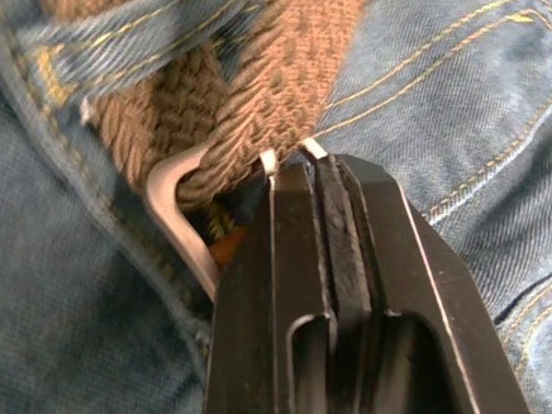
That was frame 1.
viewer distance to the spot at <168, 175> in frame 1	9 cm.
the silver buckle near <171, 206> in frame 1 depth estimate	9 cm.
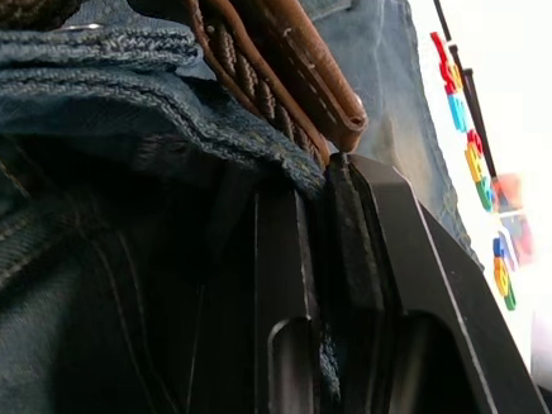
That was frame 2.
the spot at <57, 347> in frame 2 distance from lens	9 cm.
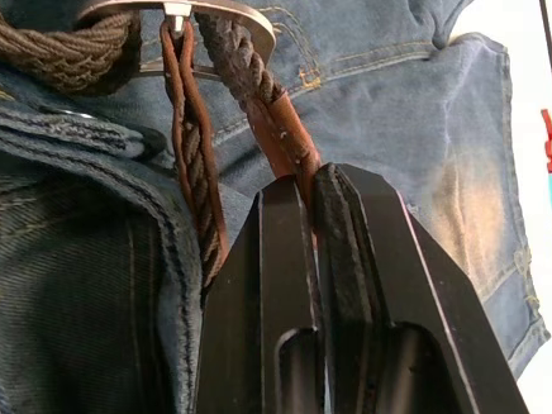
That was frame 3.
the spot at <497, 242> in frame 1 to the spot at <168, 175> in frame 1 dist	9 cm.
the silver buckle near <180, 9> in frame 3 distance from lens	10 cm.
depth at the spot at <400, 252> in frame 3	7 cm.
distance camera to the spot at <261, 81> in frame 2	8 cm.
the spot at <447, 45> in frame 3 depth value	36 cm.
